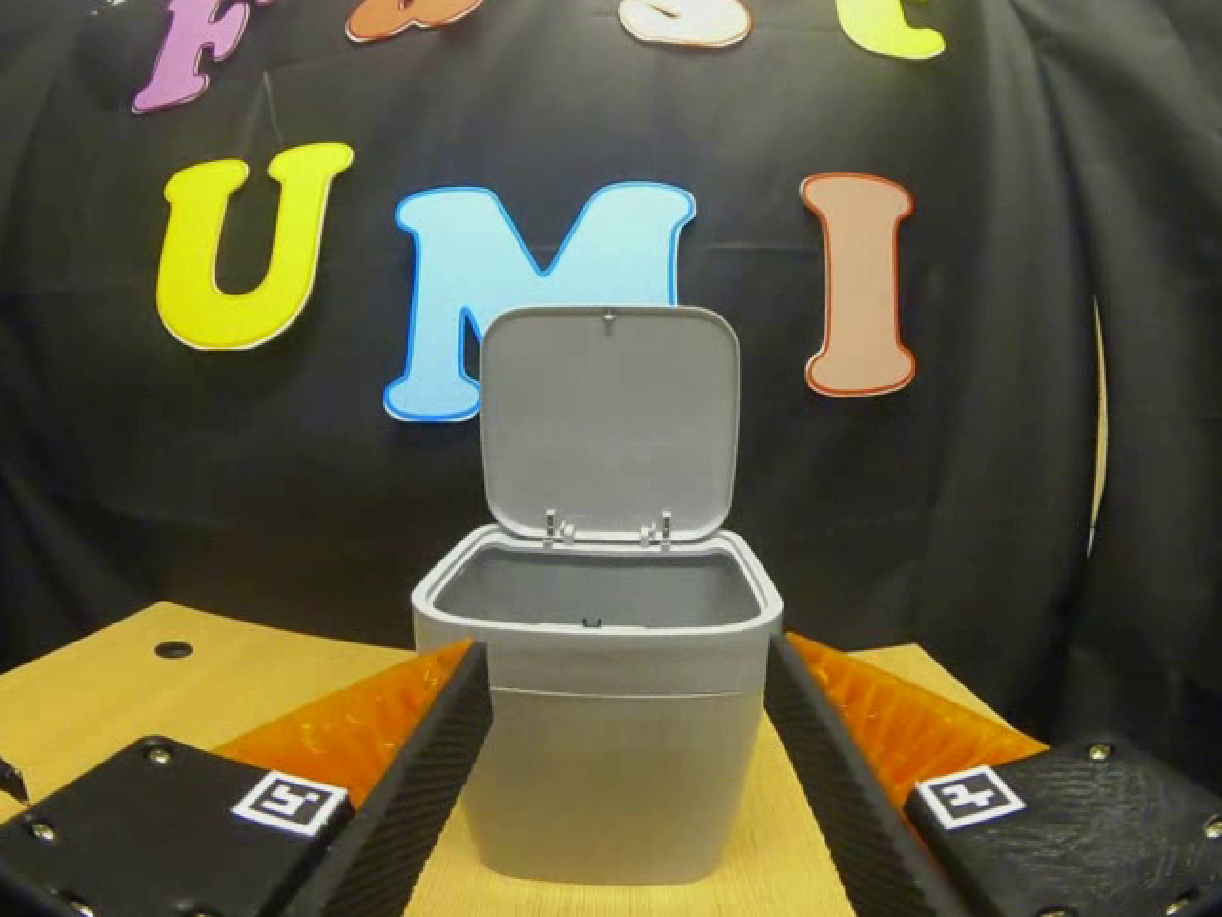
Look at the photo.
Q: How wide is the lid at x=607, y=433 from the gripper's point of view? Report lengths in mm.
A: 188mm
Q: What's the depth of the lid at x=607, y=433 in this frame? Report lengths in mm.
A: 441mm
